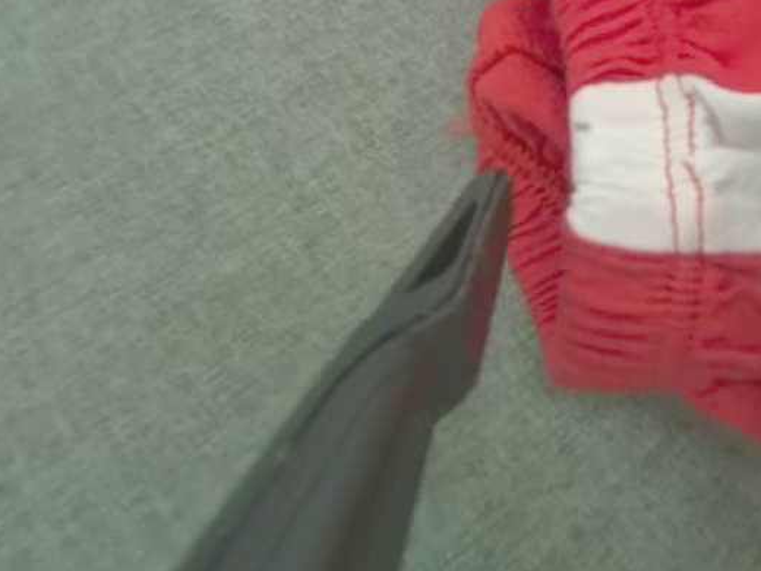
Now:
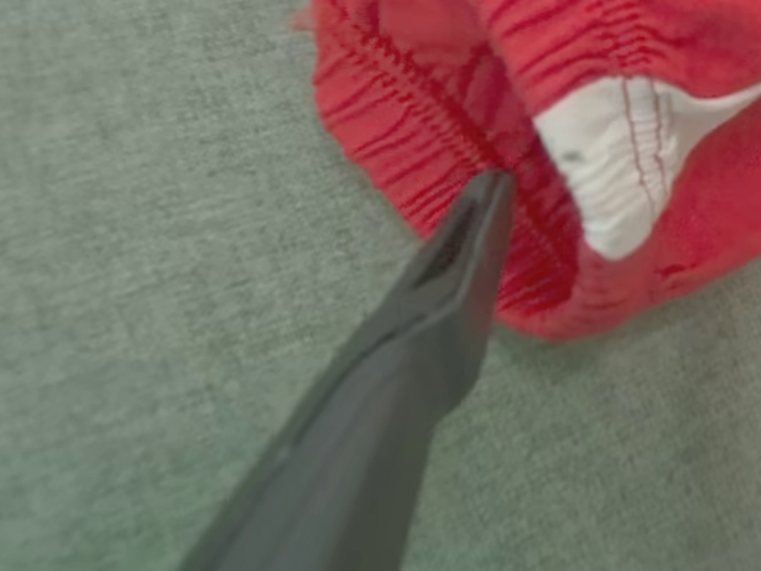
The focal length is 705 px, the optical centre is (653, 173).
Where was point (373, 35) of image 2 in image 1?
moved
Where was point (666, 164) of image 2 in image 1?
moved
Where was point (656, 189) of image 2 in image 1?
moved
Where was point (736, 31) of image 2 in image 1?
moved
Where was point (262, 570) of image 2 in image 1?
on the gripper
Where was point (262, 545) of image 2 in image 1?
on the gripper
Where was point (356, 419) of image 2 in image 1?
on the gripper
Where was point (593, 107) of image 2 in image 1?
moved
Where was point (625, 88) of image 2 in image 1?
moved
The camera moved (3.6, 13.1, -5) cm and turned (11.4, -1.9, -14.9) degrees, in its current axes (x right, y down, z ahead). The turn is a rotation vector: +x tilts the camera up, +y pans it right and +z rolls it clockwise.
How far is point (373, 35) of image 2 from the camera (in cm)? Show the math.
Same point in image 1: it moved, so can't triangulate
Estimated depth ≈ 11.2 cm
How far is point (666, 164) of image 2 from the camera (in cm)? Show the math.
Same point in image 1: it moved, so can't triangulate
Estimated depth ≈ 10.2 cm
